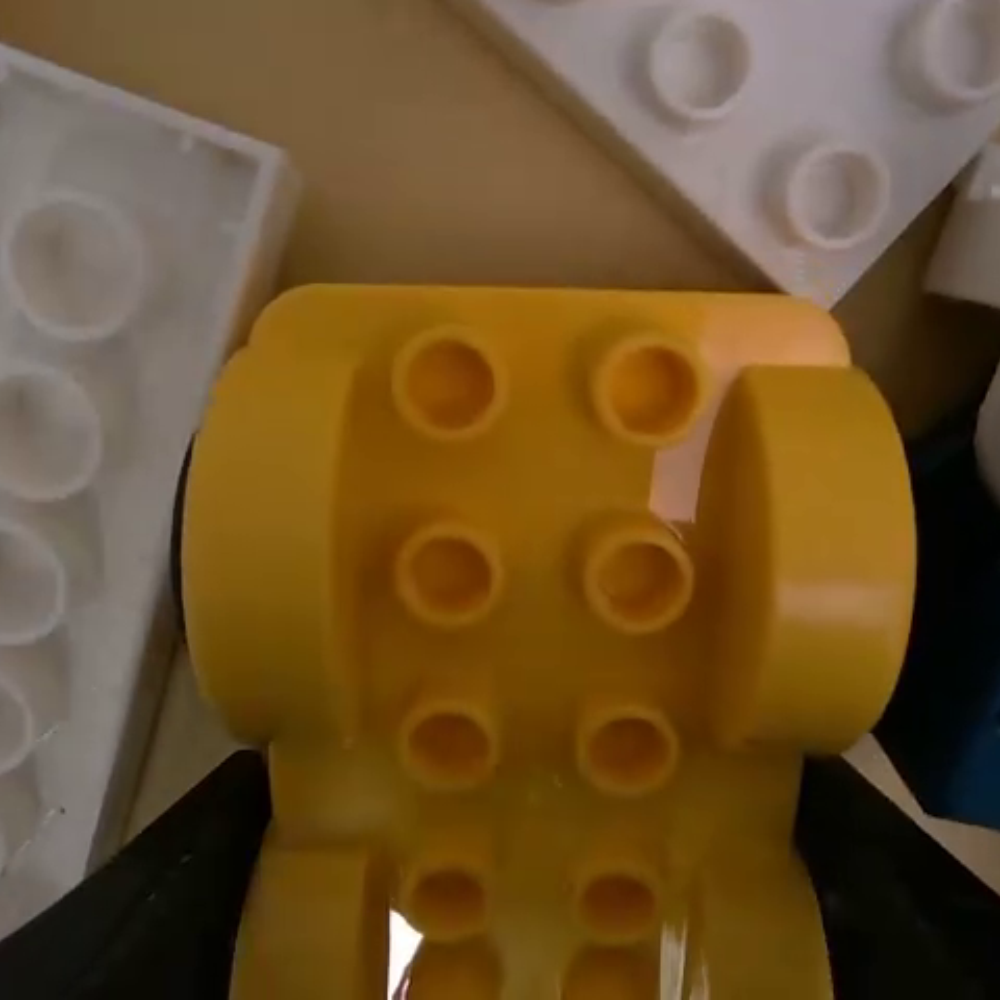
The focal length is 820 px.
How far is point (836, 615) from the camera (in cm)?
6.3
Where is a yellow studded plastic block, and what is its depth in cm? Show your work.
Pixel: (536, 584)
Edges: (188, 642), (907, 642)
Size in pixels = 907 − 188 = 719 px
Real size ≈ 5.8 cm
Distance = focal length × real size ÷ size in pixels = 820 × 5.8 ÷ 719 = 6.6 cm
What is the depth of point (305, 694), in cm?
6.8
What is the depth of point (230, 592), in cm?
6.5
